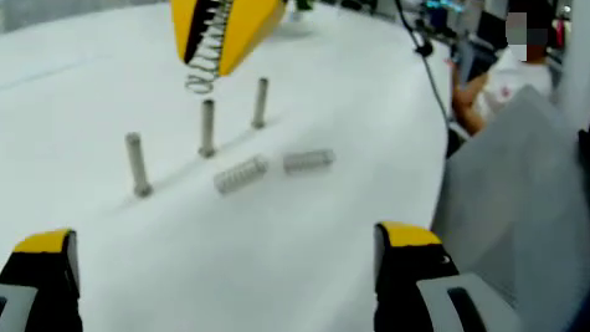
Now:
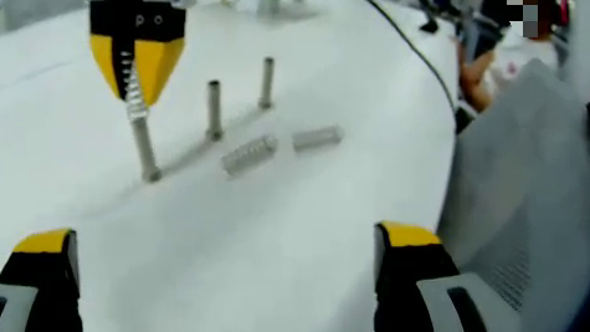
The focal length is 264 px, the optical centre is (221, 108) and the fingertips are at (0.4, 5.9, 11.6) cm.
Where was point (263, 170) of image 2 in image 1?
[254, 190]
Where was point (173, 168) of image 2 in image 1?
[164, 184]
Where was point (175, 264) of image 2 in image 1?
[165, 278]
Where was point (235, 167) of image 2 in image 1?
[226, 185]
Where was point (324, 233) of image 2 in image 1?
[312, 252]
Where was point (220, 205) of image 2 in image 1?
[210, 223]
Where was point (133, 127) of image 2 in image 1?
[127, 143]
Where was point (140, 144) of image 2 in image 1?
[133, 160]
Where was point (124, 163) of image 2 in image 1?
[116, 177]
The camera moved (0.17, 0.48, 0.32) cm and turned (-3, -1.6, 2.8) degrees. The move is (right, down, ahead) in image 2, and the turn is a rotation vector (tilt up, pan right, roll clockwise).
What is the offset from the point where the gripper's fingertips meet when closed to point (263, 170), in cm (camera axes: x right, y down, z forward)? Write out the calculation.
In image 1: (254, 190)
Lens distortion: small
Corrected for the turn = (254, 190) rotated by (3, 1.6, -2.8) degrees = (265, 174)
Disparity in y = 174 - 170 = 4 px, too small to triangulate
Depth ≈ 21.8 cm
Right of the camera ≈ 3.6 cm
Down from the camera ≈ 5.3 cm
Offset = (right, down, depth) - fingertips = (3.6, 5.3, 21.8) - (0.4, 5.9, 11.6) = (3.2, -0.6, 10.2) cm
Is that point where the fingertips would close? no
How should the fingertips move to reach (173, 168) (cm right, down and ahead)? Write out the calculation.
In image 1: (164, 184)
Lens distortion: small
Corrected for the turn = (164, 184) rotated by (3, 1.6, -2.8) degrees = (176, 171)
Disparity in x = 176 - 173 = 3 px, too small to triangulate
Depth ≈ 22.0 cm
Right of the camera ≈ -4.1 cm
Down from the camera ≈ 5.2 cm
Offset = (right, down, depth) - fingertips = (-4.1, 5.2, 22.0) - (0.4, 5.9, 11.6) = (-4.5, -0.7, 10.4) cm
Is that point where the fingertips would close? no
